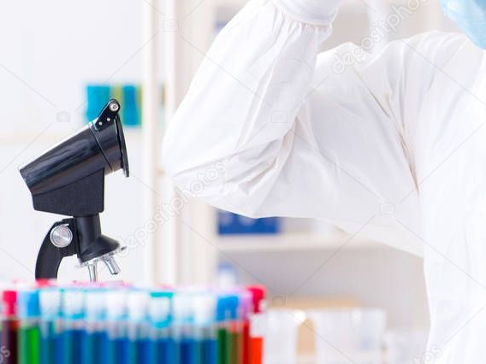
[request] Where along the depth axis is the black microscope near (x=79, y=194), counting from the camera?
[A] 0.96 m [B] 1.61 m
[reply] [B] 1.61 m
